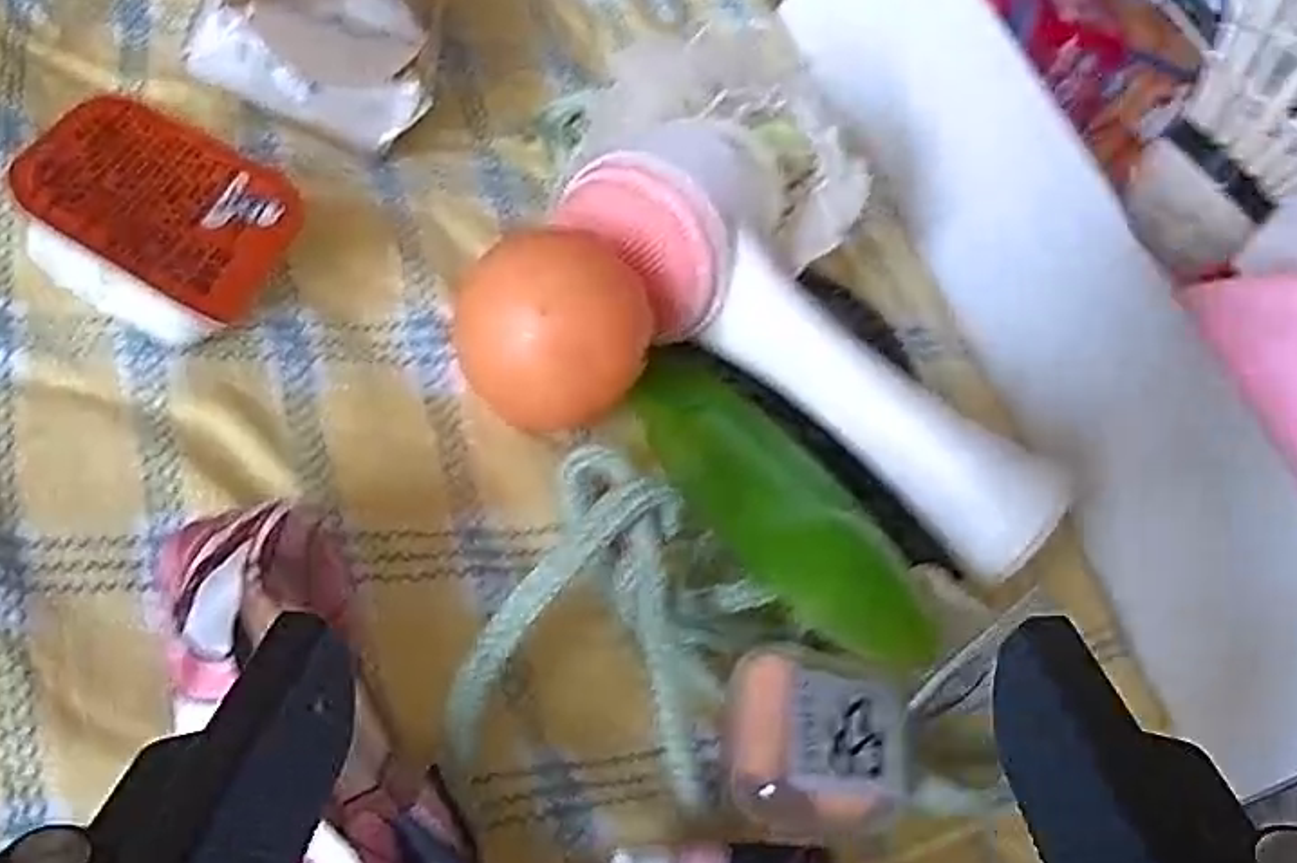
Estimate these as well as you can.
In the robot's view, is the orange ball narrower than 3 in? (Y/N)
Y
Relative position in the image: is the sauce cup right or left of the orange ball?
left
